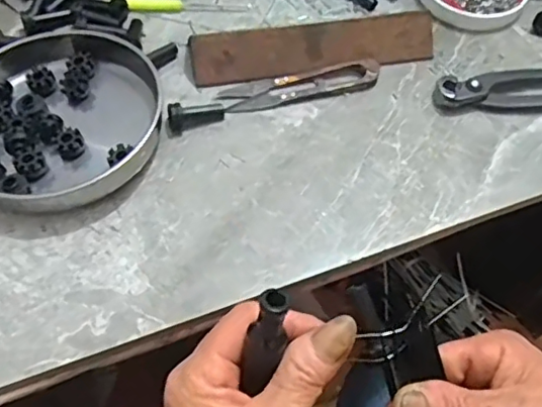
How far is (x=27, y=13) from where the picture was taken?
1.557 ft

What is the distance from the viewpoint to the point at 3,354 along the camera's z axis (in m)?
0.327

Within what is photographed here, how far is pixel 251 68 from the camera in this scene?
0.442 m

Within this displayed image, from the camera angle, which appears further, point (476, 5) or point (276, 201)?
point (476, 5)

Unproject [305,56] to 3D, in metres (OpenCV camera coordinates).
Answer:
(0.026, -0.110, 0.442)

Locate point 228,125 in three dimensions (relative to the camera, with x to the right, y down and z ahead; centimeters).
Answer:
(-3.0, -5.5, 42.0)

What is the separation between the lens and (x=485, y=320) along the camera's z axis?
109.7 centimetres

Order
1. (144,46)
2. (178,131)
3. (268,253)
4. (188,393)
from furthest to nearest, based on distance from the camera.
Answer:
1. (144,46)
2. (178,131)
3. (268,253)
4. (188,393)

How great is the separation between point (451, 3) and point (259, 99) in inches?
7.13

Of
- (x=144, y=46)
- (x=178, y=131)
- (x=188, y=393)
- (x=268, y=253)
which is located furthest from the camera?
(x=144, y=46)

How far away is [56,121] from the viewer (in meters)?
0.399

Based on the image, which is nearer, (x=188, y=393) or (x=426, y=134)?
(x=188, y=393)

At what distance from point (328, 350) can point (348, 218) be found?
13.1 cm

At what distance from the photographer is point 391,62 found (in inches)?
17.90

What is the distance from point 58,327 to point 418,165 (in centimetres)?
24.8

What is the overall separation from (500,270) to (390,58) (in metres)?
0.616

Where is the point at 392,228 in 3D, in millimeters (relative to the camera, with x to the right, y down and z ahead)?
(77, 16, 374)

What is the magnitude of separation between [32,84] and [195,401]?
0.916 ft

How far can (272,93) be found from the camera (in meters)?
0.434

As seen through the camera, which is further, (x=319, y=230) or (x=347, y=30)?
(x=347, y=30)

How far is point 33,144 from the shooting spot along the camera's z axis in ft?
1.295

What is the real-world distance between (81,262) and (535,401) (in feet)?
0.840

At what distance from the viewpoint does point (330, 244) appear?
0.366 meters
